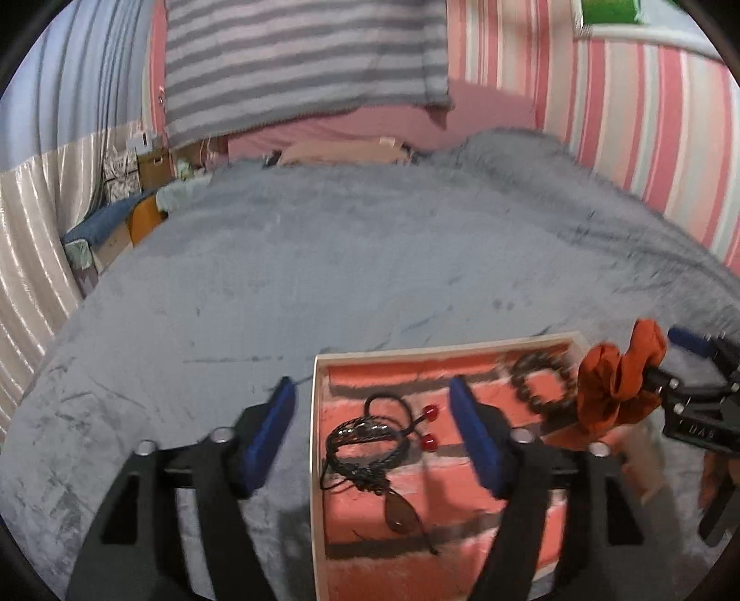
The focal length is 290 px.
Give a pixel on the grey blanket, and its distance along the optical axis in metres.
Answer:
(370, 278), 0.450 metres

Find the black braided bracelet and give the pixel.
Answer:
(366, 444)

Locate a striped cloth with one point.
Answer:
(301,60)

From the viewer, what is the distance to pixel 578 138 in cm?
112.2

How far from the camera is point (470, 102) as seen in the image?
1.372 m

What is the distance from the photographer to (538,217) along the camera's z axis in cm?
74.1

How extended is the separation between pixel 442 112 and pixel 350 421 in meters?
1.767

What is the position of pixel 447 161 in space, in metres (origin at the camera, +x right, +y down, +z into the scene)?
(0.410, -0.756, 1.349)

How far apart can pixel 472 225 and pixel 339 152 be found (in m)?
0.995

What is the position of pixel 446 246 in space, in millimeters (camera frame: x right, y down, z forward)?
(151, -113, 548)

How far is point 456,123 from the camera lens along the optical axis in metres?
1.429

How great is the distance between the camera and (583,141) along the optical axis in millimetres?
1089

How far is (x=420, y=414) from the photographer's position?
258 millimetres

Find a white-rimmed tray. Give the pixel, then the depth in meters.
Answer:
(316,416), 0.225 meters

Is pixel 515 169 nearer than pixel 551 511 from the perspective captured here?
No

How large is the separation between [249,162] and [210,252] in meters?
1.040

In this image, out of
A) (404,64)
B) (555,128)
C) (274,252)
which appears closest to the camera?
(274,252)

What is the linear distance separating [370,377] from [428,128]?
5.390ft

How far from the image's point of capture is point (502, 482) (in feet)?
0.208

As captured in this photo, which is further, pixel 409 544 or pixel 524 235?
pixel 524 235

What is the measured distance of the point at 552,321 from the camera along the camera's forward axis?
14.71 inches
